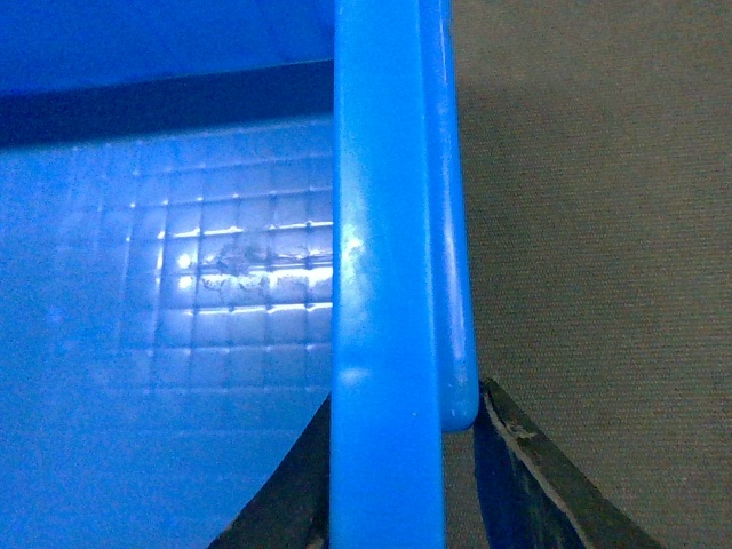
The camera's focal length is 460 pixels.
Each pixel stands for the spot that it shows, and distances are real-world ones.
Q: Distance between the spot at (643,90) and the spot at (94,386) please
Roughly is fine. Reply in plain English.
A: A straight line from the spot at (643,90) to the spot at (94,386) would be 34 cm long.
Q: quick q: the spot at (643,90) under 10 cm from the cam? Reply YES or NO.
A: NO
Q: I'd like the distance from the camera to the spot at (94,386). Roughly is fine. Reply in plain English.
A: The camera depth at the spot at (94,386) is 24 cm.
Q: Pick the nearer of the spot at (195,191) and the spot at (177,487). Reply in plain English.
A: Looking at the spot at (195,191) and the spot at (177,487), what sits nearer the lens is the spot at (177,487).
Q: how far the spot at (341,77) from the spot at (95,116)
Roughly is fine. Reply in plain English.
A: A string stretched from the spot at (341,77) to the spot at (95,116) would measure 26 cm.
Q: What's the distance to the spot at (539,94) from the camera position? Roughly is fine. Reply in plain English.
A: The spot at (539,94) sits 26 cm from the camera.
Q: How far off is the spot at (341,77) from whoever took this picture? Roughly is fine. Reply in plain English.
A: Relative to the camera, the spot at (341,77) sits at a depth of 7 cm.
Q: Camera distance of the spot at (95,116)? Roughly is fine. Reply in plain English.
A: The picture puts the spot at (95,116) at a depth of 27 cm.
